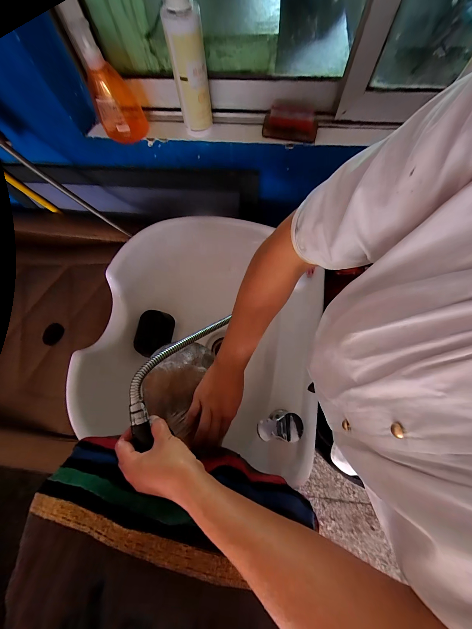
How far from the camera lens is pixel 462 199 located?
0.144 m

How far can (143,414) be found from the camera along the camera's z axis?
311 mm

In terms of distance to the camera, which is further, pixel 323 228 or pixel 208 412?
pixel 208 412

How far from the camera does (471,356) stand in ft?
0.487

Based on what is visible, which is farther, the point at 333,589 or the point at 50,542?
the point at 50,542

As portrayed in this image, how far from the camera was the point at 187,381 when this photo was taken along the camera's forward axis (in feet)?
1.321

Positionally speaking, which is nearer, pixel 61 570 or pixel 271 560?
pixel 271 560

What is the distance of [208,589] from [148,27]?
34.52 inches

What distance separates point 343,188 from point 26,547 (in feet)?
1.780

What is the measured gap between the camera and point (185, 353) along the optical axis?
0.434 meters

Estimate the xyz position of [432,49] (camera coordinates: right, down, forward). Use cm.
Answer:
(141.0, -190.7, 173.4)

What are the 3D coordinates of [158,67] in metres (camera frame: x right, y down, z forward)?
(-0.165, -0.527, 0.514)

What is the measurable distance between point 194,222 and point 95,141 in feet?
0.917

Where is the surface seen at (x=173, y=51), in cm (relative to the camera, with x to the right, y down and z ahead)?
(-10.3, -43.1, 39.5)

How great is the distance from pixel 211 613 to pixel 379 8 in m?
0.820

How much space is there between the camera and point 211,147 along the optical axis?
0.540m

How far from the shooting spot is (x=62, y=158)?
596 mm

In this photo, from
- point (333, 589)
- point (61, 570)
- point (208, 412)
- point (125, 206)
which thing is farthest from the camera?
point (125, 206)

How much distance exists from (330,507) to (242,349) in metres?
1.098

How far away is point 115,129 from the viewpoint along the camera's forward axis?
1.686 ft

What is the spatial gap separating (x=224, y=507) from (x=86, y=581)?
163mm

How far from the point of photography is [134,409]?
12.10 inches

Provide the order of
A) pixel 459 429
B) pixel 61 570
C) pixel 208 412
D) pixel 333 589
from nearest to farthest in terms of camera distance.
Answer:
pixel 459 429, pixel 333 589, pixel 61 570, pixel 208 412
